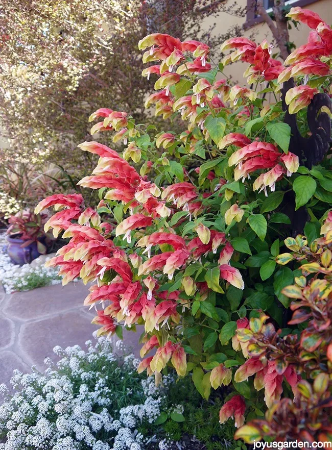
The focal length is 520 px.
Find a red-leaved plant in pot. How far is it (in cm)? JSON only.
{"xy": [27, 236], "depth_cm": 346.4}
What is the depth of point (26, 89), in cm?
319.3
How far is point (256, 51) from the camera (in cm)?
178.9
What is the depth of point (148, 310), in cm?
171.8
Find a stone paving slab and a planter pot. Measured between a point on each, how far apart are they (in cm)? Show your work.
Stone paving slab: pixel (45, 301), depth ≈ 290.2 cm
Planter pot: pixel (21, 251), depth ≈ 350.2 cm
Gap across the image ≈ 38.3 cm
Depth gap = 350.2 - 290.2 = 60.0 cm
Distance = √(gap across the image² + depth gap²) = √(38.3² + 60.0²) = 71.2 cm
